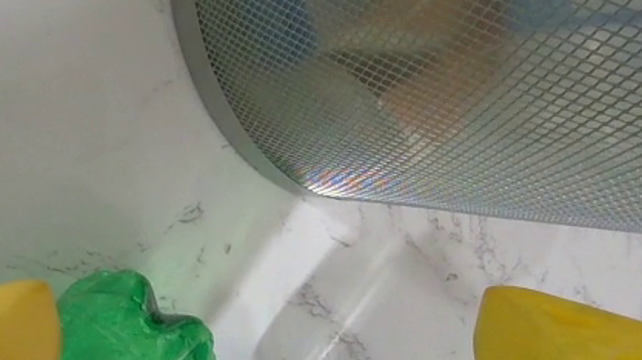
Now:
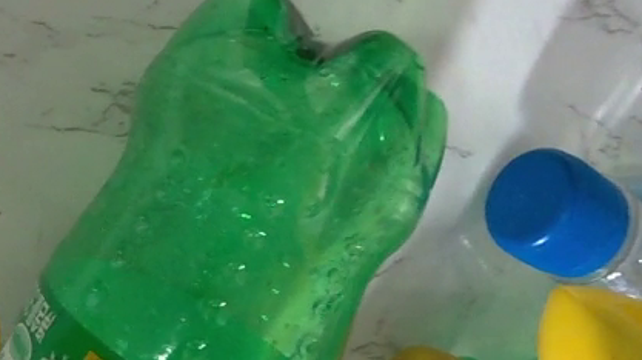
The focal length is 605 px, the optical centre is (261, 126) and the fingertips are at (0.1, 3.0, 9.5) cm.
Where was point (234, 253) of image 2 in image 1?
out of view
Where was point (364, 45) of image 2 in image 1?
[186, 322]
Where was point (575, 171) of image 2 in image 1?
out of view
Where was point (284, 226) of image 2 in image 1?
out of view
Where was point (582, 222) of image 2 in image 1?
out of view
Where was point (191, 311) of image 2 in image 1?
out of view
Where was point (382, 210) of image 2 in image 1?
out of view
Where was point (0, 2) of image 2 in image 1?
out of view
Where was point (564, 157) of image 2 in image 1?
out of view
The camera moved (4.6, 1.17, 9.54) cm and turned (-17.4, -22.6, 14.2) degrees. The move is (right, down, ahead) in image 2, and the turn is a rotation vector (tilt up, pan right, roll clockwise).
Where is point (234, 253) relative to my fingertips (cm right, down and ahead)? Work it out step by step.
Same point in image 1: out of view, so can't triangulate
Depth ≈ 9.7 cm
Right of the camera = (x - centre x) * depth / focal length = (234 - 261) * 9.7 / 605 = -0.4 cm
Down from the camera = (y - centre y) * depth / focal length = (253 - 126) * 9.7 / 605 = 2.0 cm
From the fingertips = (right, down, depth) - fingertips = (-0.4, 2.0, 9.7) - (0.1, 3.0, 9.5) = (-0.5, -1.0, 0.2) cm
If I closed now, would that point be between the fingertips? maybe
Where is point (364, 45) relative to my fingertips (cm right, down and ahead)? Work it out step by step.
Same point in image 1: (186, 322)
Lens distortion: small
With the camera's turn undone = (186, 322) rotated by (17.4, 22.6, -14.2) degrees = (454, 117)
Parallax in x = 454 - 364 = 90 px
Pixels from centre = 454 - 261 = 193 px
Depth = (focal length * move right - pixels from centre * move ahead) / parallax = (605 * 4.6 - 193 * 9.54) / 90 = (2783 - 1841.22) / 90 = 941.78 / 90 = 10.5 cm
Right of the camera = (x - centre x) * depth / focal length = (364 - 261) * 10.5 / 605 = 1.8 cm
Down from the camera = (y - centre y) * depth / focal length = (45 - 126) * 10.5 / 605 = -1.4 cm
From the fingertips = (right, down, depth) - fingertips = (1.8, -1.4, 10.5) - (0.1, 3.0, 9.5) = (1.7, -4.4, 1.0) cm
If I closed now, would that point be between the fingertips? no
